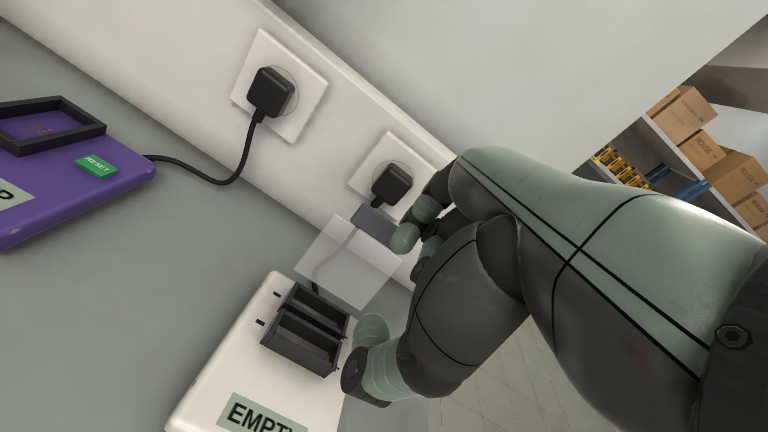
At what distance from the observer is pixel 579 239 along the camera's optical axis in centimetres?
6.8

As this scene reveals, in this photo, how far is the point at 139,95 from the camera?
344 millimetres

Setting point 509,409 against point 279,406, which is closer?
point 279,406

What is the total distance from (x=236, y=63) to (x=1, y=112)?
0.596 feet

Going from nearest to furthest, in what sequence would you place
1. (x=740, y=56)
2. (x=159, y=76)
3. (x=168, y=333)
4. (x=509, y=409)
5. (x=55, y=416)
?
1. (x=55, y=416)
2. (x=168, y=333)
3. (x=159, y=76)
4. (x=509, y=409)
5. (x=740, y=56)

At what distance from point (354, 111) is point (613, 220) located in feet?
0.971

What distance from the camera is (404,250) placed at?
0.678 feet

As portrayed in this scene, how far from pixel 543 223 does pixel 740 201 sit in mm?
4136

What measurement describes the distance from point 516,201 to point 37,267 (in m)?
0.300

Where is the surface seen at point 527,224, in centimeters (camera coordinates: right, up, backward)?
(4.0, -0.2, -8.1)

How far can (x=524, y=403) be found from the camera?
189.5 cm

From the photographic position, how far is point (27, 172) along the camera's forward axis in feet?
0.693

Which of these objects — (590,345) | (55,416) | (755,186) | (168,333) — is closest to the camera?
(590,345)

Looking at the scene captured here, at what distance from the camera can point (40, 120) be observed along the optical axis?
243 mm

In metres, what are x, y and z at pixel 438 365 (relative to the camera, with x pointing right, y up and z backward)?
(0.019, -0.052, -0.102)

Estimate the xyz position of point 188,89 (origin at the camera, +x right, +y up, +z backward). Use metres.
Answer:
(-0.223, 0.144, -0.333)

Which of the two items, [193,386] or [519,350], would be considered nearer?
[193,386]

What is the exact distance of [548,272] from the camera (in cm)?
6.9

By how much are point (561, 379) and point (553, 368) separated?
91 millimetres

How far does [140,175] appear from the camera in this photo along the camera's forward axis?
27.0cm

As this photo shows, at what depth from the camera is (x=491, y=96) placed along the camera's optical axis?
355 mm

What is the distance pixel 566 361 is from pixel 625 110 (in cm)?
40.1

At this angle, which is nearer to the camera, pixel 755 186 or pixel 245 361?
pixel 245 361
